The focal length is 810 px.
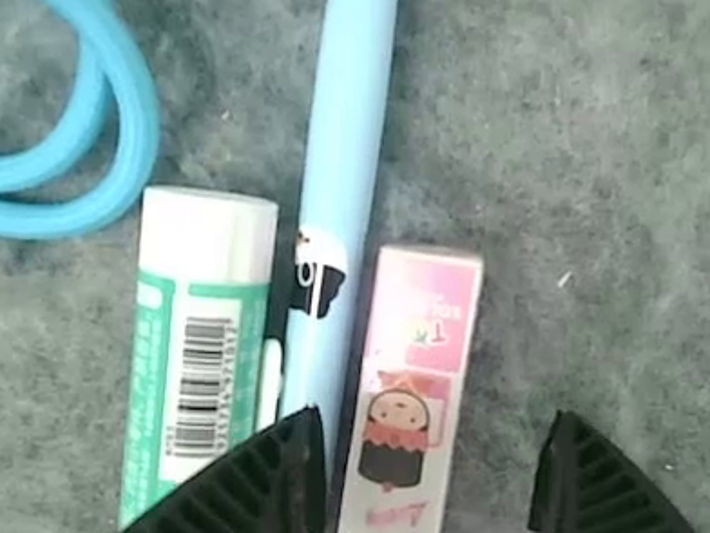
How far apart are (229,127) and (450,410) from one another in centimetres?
5.8

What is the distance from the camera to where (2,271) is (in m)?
0.14

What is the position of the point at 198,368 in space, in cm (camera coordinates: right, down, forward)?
(-2.4, 1.6, 12.6)

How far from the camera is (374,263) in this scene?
13.7 centimetres

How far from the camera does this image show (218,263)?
0.408 feet

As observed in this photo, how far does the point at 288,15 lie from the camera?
5.21 inches

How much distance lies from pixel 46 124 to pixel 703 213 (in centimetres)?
10.9

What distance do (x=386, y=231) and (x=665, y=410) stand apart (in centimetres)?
5.8

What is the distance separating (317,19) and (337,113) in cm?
1.6

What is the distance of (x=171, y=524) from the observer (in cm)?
10.0

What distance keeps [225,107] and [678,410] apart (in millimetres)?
92

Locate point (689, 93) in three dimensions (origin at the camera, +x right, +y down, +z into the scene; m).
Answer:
(0.055, -0.028, 0.134)

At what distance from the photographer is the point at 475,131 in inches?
5.29

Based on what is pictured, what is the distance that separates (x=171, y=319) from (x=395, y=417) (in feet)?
0.12

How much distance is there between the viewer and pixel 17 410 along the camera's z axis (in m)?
0.14

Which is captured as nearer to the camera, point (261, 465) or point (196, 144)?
point (261, 465)

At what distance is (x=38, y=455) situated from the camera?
0.14 m

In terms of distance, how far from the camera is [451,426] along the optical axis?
0.422ft

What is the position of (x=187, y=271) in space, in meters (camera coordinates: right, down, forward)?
(-0.025, 0.001, 0.124)

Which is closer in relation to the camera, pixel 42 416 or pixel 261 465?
pixel 261 465
